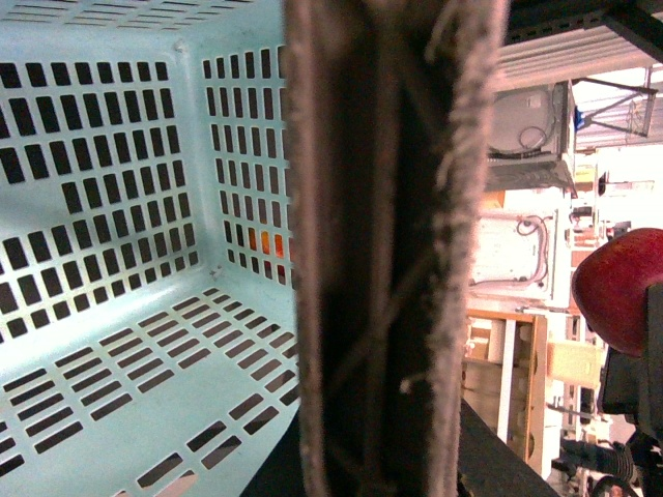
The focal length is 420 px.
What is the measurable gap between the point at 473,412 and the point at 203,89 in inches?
12.01

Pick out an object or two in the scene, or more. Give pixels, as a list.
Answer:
- grey-brown fuzzy strip (394, 250)

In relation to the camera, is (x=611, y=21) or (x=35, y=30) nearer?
(x=35, y=30)

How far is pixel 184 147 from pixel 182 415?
19.6 cm

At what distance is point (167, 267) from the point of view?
0.339 metres

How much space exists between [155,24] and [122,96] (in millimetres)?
55

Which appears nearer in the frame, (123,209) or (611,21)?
(123,209)

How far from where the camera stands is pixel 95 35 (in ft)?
0.825

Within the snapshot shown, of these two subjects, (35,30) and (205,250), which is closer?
(35,30)

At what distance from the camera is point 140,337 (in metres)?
0.313

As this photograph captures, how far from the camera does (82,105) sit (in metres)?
0.263

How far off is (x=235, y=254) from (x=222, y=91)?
0.132 metres

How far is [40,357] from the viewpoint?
285mm

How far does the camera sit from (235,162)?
1.053 feet

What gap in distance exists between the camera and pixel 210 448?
23.6 cm

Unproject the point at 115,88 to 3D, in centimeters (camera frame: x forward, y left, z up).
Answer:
(27.3, 14.3, 11.0)

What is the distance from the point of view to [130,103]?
11.12 inches

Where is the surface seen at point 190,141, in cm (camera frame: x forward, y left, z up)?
(32.1, 11.0, 8.7)
